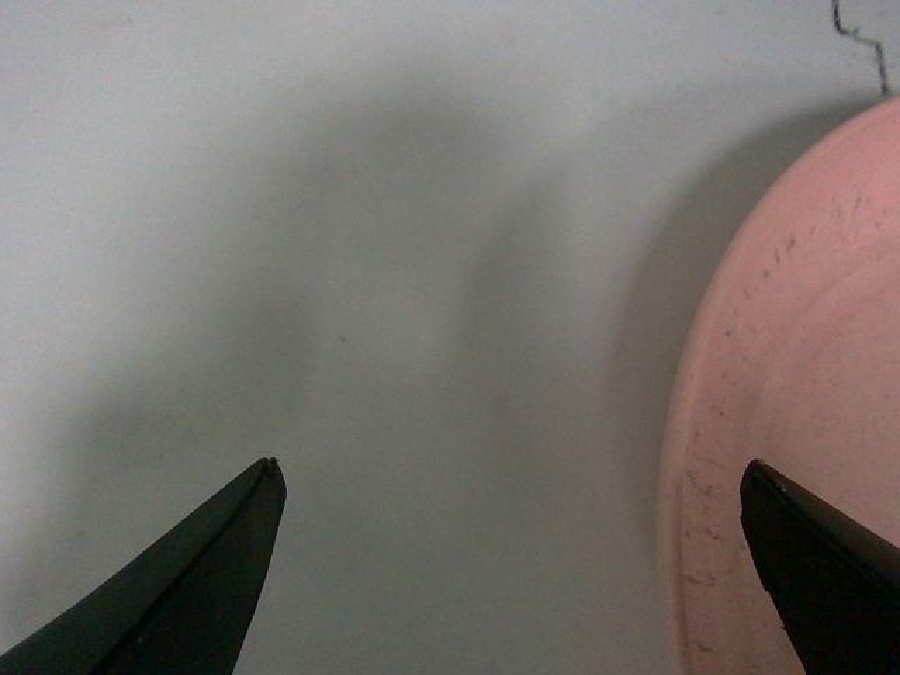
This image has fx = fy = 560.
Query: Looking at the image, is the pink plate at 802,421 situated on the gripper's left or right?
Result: My answer: right.
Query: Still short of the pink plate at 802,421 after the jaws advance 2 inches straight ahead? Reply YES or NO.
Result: NO
